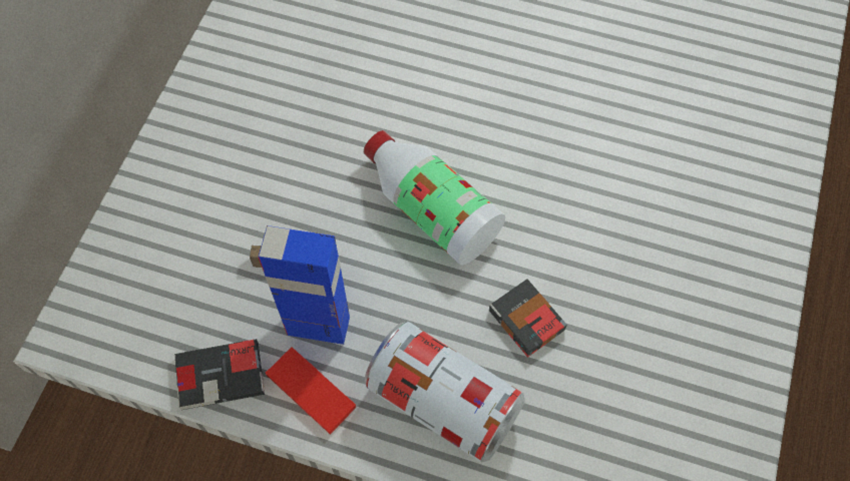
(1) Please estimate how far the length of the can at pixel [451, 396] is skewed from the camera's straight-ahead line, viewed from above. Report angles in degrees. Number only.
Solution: 57
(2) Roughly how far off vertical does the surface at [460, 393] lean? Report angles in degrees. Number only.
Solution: 84
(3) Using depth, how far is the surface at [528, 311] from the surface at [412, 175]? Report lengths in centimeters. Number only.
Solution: 16.0
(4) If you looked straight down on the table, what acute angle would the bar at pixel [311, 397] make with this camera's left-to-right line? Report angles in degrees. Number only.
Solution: 42
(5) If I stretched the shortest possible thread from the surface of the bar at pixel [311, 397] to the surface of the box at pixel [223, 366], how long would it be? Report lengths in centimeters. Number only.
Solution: 0.3
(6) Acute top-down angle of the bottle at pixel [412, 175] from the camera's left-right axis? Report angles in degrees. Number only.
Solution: 46
